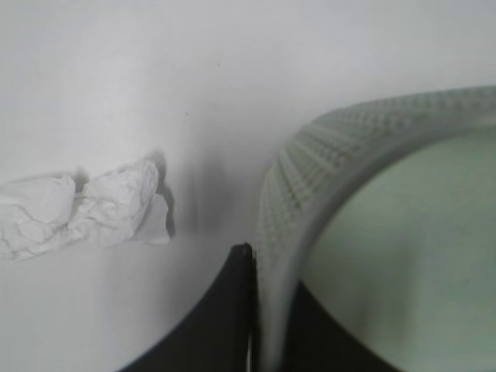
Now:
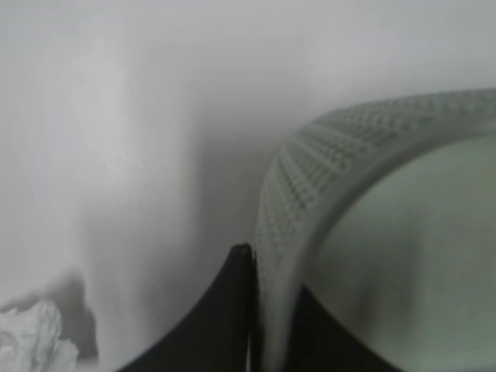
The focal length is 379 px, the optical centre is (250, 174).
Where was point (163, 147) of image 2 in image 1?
[244, 66]
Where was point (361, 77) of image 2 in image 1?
[411, 19]
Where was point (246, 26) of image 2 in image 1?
out of view
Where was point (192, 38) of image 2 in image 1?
out of view
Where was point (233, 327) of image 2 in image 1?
on the gripper
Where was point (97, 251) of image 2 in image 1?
[184, 151]
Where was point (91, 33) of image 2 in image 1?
out of view
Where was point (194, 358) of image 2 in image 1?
on the gripper
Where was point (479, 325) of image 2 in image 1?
out of view
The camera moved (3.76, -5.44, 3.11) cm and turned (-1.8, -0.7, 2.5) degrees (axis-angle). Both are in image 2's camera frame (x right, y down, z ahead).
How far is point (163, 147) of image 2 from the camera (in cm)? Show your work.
In image 1: (244, 66)
Lens distortion: small
Without the rotation = (244, 66) rotated by (1.8, 0.7, -2.5) degrees = (244, 53)
Parallax in y = 53 - 147 = -94 px
Pixels from centre = 53 - 174 = -121 px
Depth = (focal length * move down - pixels from centre * move ahead) / parallax = (379 * (-5.44) - (-121) * 3.11) / (-94) = (-2061.76 - (-376.31)) / (-94) = -1685.45 / (-94) = 17.9 cm
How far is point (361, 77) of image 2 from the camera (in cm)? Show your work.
In image 1: (411, 19)
Lens distortion: small
Without the rotation = (411, 19) rotated by (1.8, 0.7, -2.5) degrees = (411, -3)
Parallax in y = -3 - 77 = -80 px
Pixels from centre = -3 - 174 = -177 px
Depth = (focal length * move down - pixels from centre * move ahead) / parallax = (379 * (-5.44) - (-177) * 3.11) / (-80) = (-2061.76 - (-550.47)) / (-80) = -1511.29 / (-80) = 18.9 cm
